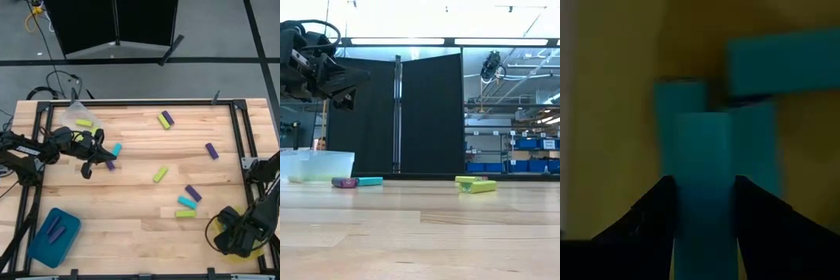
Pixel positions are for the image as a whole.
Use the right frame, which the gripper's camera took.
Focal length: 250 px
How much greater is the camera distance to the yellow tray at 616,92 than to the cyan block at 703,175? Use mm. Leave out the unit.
44

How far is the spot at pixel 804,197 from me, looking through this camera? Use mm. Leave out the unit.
155

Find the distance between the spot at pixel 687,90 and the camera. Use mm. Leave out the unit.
115

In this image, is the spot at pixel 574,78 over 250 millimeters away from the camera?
Nope

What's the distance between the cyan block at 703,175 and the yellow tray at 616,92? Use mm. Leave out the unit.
74

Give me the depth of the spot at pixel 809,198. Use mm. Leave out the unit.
155

